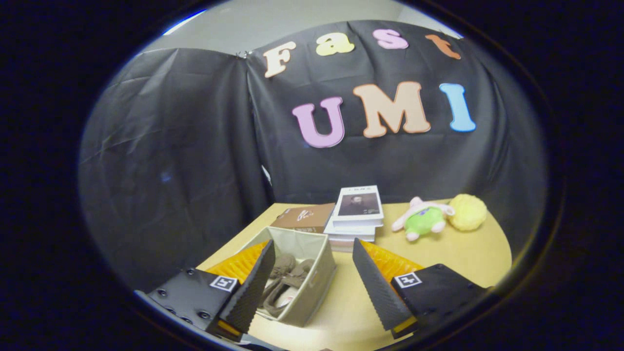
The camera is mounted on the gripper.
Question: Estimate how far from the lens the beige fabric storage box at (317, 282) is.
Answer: 27.7cm

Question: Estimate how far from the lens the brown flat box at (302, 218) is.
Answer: 65.1cm

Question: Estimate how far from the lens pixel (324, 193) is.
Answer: 105.3cm

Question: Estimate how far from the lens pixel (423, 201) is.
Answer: 77.5cm

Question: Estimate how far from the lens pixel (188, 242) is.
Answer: 51.5cm

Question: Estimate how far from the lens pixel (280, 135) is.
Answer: 101.6cm

